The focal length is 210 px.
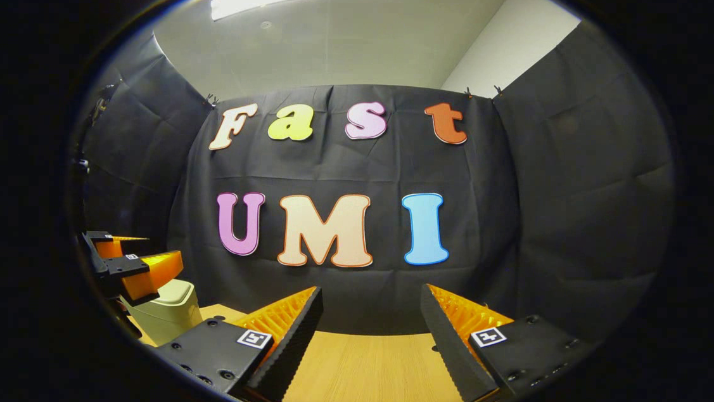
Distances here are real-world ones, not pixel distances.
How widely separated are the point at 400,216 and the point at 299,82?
2368 millimetres

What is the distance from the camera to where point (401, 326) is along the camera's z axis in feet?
2.133

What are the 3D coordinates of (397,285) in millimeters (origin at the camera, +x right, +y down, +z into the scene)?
(143, 337, 677)

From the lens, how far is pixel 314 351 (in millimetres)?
535

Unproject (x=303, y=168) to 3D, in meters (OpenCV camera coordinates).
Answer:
(-0.222, -0.152, 0.833)

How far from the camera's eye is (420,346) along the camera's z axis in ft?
1.813

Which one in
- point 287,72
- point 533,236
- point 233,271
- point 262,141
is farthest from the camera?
point 287,72

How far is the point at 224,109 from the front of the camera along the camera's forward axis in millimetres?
971

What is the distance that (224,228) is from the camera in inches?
31.00

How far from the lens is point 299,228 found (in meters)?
0.760

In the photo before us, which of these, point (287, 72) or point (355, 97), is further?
point (287, 72)

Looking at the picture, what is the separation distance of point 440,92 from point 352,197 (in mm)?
837

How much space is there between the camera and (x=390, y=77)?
1974 mm

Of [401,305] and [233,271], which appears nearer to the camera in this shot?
[401,305]

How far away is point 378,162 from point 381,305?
626mm

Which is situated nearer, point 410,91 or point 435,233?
point 435,233

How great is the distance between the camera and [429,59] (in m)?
1.590

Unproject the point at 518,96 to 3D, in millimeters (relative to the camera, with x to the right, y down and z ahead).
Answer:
(808, -627, 693)

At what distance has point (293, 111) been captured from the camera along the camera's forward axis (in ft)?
2.977

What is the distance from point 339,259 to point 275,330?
658 millimetres

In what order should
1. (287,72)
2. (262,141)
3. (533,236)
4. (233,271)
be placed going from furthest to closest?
(287,72), (262,141), (233,271), (533,236)

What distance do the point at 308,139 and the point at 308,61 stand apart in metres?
1.699

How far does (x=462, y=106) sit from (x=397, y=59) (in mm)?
1354
